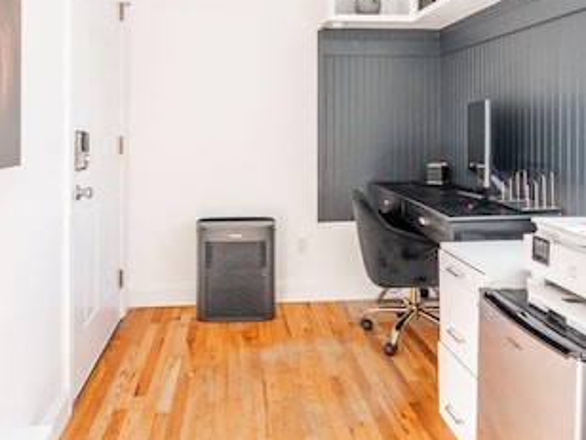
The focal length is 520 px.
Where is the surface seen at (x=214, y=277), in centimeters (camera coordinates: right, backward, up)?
(-53, -348, -35)

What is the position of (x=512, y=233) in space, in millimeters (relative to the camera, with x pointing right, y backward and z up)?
(998, -2509, -42)

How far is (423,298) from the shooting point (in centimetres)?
398

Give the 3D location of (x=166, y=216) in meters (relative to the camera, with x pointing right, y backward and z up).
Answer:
(-0.90, -3.68, 0.04)

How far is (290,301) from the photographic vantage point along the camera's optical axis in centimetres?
389

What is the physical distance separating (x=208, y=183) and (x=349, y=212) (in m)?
1.05

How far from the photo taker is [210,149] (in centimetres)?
367

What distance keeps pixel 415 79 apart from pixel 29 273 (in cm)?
297

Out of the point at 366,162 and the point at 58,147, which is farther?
the point at 366,162

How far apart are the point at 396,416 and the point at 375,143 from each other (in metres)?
1.99

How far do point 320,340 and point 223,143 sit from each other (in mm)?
1474

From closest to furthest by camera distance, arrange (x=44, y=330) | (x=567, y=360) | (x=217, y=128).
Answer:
(x=567, y=360)
(x=44, y=330)
(x=217, y=128)

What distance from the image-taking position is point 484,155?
2.96m

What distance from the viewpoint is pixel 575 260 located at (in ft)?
5.21

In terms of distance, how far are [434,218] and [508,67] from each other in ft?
3.38

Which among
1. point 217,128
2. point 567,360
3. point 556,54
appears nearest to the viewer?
point 567,360

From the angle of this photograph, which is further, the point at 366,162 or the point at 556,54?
the point at 366,162

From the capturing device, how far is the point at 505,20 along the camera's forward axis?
290 centimetres

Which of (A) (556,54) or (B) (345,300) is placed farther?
(B) (345,300)

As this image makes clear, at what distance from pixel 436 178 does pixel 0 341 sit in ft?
9.65

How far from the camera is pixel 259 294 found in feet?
11.6

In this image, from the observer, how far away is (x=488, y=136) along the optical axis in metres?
2.88

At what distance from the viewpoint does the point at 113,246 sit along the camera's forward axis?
3.21 metres
